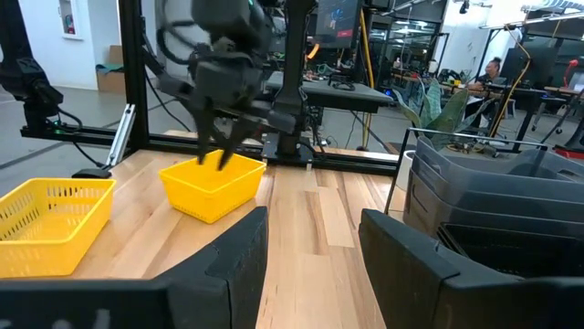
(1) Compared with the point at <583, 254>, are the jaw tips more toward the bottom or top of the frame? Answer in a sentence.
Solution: The jaw tips are closer to the top edge than the point at <583, 254>.
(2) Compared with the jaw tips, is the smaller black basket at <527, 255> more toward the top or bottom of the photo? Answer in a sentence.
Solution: The smaller black basket at <527, 255> is nearer the bottom of the photo than the jaw tips.
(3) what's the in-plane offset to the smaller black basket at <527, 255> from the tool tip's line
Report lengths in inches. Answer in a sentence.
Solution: It needs 9.8in to the right and 5.9in down.
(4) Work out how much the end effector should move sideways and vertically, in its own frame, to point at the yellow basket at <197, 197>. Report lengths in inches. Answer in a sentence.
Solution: Move the gripper 6.0in to the left and 5.7in down.
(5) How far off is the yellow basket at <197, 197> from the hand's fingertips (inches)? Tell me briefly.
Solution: Around 14.4in, I'd say.
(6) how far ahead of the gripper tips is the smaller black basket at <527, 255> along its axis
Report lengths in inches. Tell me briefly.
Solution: Still 6.7in.
